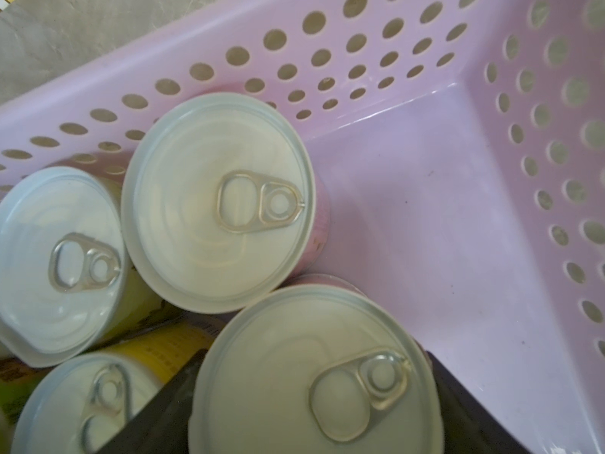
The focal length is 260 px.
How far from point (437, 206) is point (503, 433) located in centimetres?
9.8

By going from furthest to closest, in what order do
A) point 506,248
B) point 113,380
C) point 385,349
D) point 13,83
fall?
1. point 13,83
2. point 506,248
3. point 113,380
4. point 385,349

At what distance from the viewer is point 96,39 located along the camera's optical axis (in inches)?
7.88

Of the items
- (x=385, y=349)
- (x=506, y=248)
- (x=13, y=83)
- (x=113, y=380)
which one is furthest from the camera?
(x=13, y=83)

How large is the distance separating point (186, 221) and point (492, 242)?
0.477 ft

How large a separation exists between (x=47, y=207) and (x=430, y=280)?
7.11 inches

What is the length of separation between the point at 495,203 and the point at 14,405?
0.24m

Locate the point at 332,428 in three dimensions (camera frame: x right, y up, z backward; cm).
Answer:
(0.8, -4.8, -6.6)

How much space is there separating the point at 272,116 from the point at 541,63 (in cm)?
10.2

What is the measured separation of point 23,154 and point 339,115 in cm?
14.6

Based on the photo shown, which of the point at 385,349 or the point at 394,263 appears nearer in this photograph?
the point at 385,349

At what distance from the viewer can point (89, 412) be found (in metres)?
0.10

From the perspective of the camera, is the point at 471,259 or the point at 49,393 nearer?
the point at 49,393

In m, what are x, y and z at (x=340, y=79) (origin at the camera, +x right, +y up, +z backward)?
(0.018, 0.064, -0.116)

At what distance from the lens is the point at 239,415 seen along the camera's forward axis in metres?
0.07

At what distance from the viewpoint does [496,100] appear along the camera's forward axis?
118mm

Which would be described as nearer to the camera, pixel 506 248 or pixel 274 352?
pixel 274 352

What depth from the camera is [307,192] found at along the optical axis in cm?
9.0

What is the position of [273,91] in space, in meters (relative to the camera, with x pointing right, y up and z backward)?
(-0.013, 0.057, -0.113)

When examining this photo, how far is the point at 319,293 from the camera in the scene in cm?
7.5

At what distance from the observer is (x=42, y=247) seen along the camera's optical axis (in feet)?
0.36

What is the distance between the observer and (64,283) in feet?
0.35

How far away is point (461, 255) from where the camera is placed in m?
0.13
